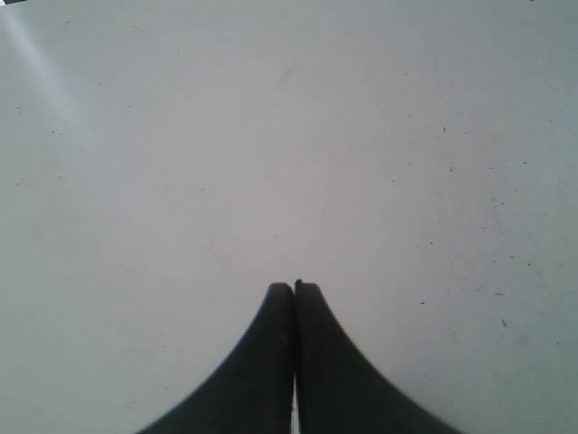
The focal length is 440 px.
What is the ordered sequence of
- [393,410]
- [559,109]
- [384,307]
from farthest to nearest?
[559,109] > [384,307] > [393,410]

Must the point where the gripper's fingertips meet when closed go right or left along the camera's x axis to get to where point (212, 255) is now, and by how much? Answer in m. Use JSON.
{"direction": "left", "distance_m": 0.049}

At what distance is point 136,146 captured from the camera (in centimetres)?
37.0

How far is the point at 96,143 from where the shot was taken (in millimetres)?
381

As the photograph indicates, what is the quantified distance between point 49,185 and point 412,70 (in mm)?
317

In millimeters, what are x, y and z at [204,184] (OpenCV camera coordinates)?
(-61, -9, 327)

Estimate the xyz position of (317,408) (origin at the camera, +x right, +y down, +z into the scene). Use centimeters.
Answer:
(0.4, 3.0, 6.5)

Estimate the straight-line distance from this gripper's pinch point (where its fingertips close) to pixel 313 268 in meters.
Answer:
0.146

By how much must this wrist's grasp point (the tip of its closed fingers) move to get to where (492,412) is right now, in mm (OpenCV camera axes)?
(91, 65, 82)

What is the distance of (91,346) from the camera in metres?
0.248

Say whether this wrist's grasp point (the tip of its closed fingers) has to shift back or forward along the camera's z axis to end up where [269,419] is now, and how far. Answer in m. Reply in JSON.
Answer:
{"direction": "back", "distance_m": 0.058}

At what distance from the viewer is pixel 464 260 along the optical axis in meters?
0.255

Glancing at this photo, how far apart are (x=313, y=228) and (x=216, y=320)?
0.083 metres

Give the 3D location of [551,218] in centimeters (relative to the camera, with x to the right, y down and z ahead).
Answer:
(15.7, 1.3, 26.7)

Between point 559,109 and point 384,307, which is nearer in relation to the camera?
point 384,307

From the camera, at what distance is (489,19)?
436mm

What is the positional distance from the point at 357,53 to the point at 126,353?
0.326m

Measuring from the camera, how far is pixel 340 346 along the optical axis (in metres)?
0.084

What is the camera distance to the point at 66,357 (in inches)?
9.67

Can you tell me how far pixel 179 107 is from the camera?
0.405 metres

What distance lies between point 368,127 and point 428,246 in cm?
12.0

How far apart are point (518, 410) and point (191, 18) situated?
0.506m

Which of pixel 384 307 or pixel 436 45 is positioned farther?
pixel 436 45

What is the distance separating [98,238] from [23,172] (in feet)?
0.385

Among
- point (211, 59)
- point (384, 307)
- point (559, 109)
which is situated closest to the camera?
point (384, 307)

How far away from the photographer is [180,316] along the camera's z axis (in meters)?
0.254

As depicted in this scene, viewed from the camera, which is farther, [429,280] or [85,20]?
[85,20]
